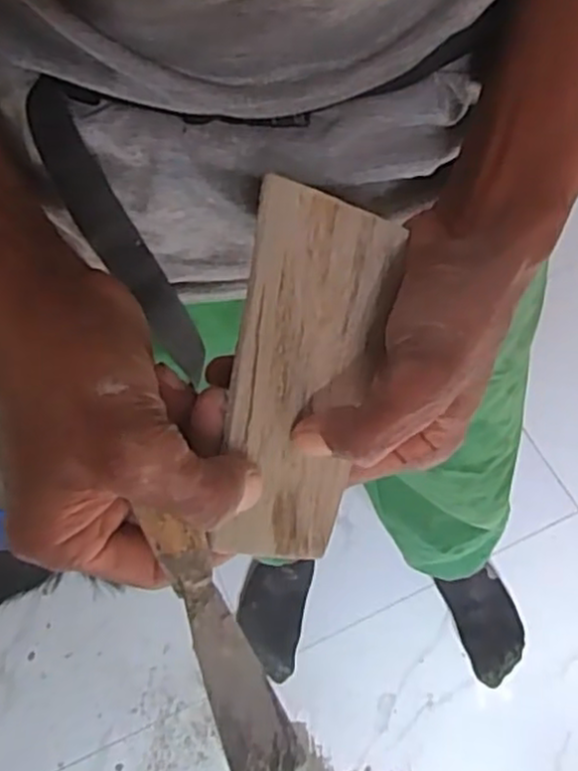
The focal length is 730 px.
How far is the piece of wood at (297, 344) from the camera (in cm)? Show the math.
Edge pixels: (334, 196), (275, 560)
True size ~ 15.6 cm
Size in the image = sqrt((334 - 275)**2 + (560 - 196)**2) = 369 px
Distance from the camera = focal length * true size / size in the image = 730 * 15.6 / 369 = 30.9 cm
